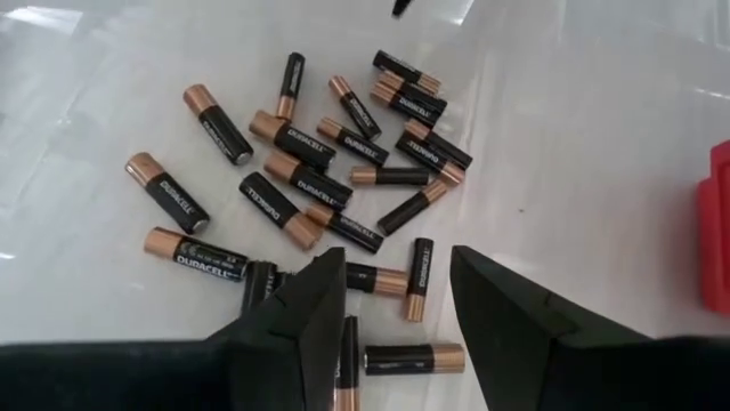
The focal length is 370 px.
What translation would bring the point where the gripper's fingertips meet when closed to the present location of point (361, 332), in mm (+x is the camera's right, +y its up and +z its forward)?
(-11, -47, 77)

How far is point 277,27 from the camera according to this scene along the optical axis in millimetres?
231

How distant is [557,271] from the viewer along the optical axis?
0.208m

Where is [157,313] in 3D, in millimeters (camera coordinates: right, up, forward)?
(-99, -53, 178)

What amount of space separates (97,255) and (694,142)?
0.366 metres

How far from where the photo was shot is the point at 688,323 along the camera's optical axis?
0.687ft

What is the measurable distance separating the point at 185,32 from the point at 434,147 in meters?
0.165

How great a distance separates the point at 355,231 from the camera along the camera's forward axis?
0.630 ft

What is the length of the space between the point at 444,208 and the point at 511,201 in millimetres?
42

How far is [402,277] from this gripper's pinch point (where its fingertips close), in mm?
80

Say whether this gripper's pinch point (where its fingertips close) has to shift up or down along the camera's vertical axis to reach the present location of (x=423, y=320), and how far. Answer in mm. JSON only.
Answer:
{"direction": "down", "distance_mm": 42}

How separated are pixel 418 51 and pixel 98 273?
0.720 feet

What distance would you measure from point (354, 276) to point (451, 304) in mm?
56

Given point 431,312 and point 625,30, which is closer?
point 431,312

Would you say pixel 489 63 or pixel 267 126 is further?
pixel 489 63

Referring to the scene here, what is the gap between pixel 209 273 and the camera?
17.9 centimetres

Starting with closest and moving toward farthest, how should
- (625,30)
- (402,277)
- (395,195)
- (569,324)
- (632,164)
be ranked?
(569,324)
(402,277)
(395,195)
(632,164)
(625,30)

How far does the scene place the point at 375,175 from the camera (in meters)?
0.203

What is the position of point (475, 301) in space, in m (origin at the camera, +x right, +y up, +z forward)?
(0.027, -0.024, 0.088)

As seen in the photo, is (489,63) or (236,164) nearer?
(236,164)

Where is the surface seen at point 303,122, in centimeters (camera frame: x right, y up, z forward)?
(-3.4, 4.6, 21.5)

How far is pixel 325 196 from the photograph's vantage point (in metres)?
0.193

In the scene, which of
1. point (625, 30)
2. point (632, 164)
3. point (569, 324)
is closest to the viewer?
point (569, 324)

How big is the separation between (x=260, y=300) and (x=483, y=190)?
0.450 ft

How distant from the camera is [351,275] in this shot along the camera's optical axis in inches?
7.16

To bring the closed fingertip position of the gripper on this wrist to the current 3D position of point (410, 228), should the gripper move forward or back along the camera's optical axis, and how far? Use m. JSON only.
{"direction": "forward", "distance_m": 0.096}

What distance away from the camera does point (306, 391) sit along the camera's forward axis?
6.3 centimetres
